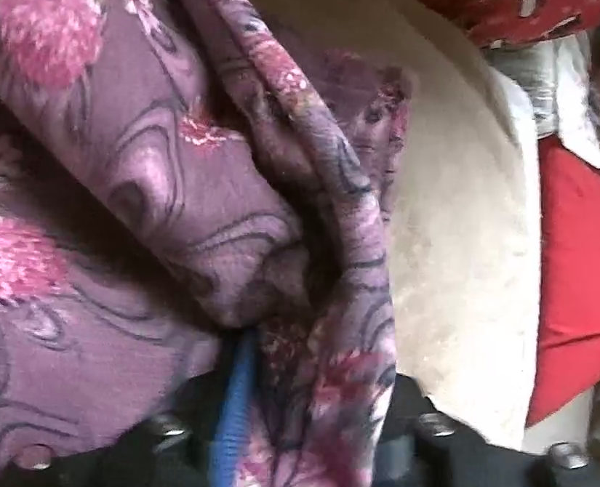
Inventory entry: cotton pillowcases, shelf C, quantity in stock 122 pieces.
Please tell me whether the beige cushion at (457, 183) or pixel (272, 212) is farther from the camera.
beige cushion at (457, 183)
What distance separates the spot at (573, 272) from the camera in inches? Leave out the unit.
18
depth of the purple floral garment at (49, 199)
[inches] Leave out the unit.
5
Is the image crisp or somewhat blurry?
Somewhat blurry
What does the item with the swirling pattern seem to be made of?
It seems to be made of soft woven fabric.
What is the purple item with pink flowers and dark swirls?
A piece of patterned cloth, possibly a garment
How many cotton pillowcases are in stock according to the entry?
122 pieces
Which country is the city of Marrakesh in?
Morocco
